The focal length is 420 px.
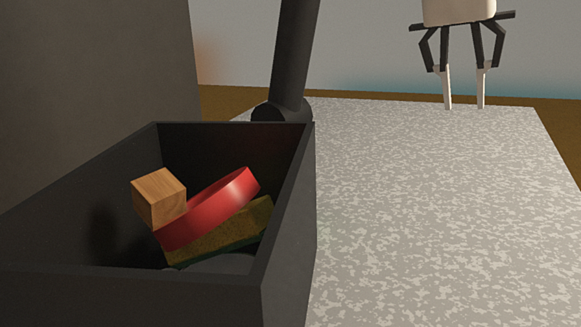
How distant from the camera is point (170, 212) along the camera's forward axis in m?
0.382

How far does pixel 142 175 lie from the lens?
478 millimetres

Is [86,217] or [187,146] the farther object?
[187,146]

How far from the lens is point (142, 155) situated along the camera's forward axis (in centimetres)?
47.7

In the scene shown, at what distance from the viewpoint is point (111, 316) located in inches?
9.20

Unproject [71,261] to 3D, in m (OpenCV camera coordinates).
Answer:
(-0.187, 0.084, 0.359)

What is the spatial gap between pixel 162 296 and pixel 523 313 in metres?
0.371

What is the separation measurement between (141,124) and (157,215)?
3.201 feet

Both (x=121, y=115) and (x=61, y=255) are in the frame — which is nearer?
(x=61, y=255)

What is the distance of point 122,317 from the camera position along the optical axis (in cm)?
23.3

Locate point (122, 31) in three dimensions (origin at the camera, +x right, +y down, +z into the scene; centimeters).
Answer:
(-46.5, -36.6, 116.6)

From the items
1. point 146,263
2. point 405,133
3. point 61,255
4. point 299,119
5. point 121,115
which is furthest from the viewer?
point 121,115

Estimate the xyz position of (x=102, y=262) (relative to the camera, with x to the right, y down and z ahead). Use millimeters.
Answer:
(-180, 95, 402)

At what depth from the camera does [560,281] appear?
0.466 metres

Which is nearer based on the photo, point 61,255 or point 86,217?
point 61,255

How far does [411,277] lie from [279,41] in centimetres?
37.2

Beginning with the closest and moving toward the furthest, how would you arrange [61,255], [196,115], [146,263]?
1. [61,255]
2. [146,263]
3. [196,115]

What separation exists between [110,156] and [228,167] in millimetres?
144

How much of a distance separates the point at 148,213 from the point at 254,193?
95 mm

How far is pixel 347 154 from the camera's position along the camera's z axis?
2.841 feet

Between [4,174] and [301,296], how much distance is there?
2.648 ft

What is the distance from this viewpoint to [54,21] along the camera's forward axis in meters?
0.969

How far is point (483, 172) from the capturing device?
29.65 inches
